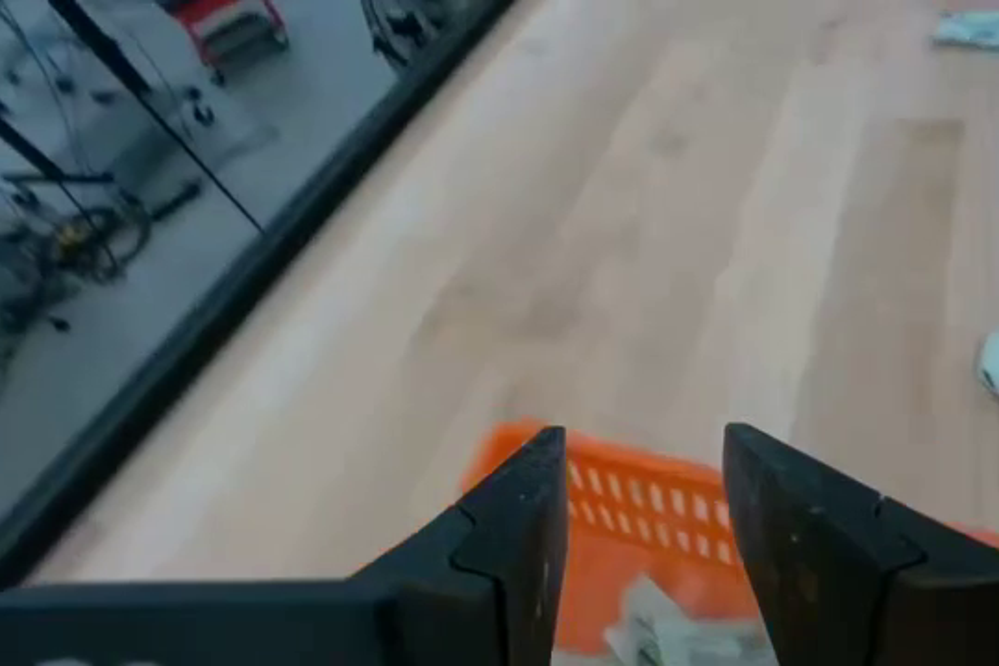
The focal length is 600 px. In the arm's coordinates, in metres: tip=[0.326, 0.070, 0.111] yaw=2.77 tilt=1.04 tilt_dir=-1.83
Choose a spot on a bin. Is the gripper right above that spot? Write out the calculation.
Bin: pixel (678, 628)
Where the gripper would land: (682, 605)
Gap right in the picture ≈ -0.002 m
Gap up in the picture ≈ -0.009 m
Picture right, in the arm's axes = (cos(yaw), sin(yaw)) = (cos(2.77), sin(2.77)) = (-0.932, 0.363)
Picture up, in the arm's axes = (-sin(yaw), cos(yaw)) = (-0.363, -0.932)
Move = gap right × picture right + gap up × picture up = -0.002 × (-0.932, 0.363) + (-0.009) × (-0.363, -0.932) = (0.005, 0.008) m
Goal = tip + move = (0.326, 0.070) + (0.005, 0.008) = (0.331, 0.078) m
Distance to move = √(0.005² + 0.008²) = 0.009 m
Lined up (within 0.02 m)? 0.009 < 0.02, so yes
